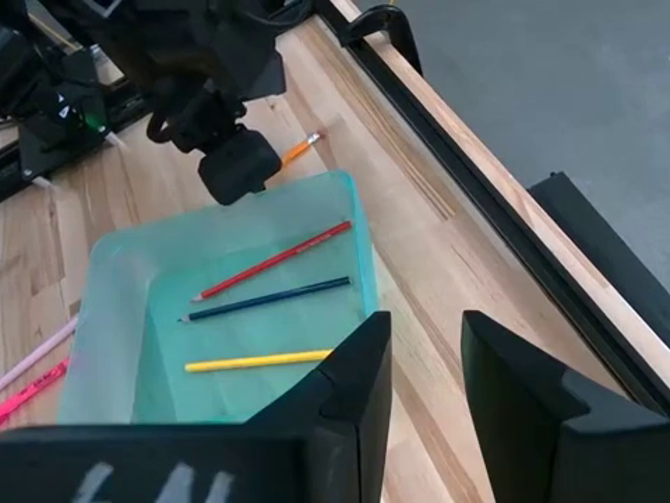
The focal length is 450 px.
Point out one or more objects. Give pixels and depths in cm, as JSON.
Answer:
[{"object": "red pencil", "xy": [275, 261], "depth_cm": 45.1}, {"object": "yellow pencil", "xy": [257, 359], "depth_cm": 40.7}, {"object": "black frame rail", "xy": [464, 182], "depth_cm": 41.1}, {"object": "dark pencil", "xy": [268, 298], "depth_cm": 43.5}]

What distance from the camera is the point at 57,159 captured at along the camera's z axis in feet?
2.023

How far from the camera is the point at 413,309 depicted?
379 millimetres

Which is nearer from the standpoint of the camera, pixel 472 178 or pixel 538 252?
pixel 538 252

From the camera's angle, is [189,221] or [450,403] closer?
[450,403]

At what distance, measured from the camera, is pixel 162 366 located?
17.41 inches

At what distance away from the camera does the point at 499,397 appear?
0.253 feet

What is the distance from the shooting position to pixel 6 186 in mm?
637

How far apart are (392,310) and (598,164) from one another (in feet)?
4.003

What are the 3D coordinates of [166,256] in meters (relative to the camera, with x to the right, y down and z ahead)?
(-0.174, 0.005, 0.499)

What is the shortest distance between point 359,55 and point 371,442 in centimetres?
53.8

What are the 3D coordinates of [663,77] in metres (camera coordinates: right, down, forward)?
(1.069, -0.568, 1.350)

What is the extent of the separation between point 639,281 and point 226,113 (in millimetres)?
633

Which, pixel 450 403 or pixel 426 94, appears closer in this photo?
pixel 450 403

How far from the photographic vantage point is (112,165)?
60.7 cm

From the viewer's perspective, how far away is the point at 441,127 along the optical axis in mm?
440

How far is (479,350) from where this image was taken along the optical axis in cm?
8.6

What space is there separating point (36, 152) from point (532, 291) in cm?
62.5
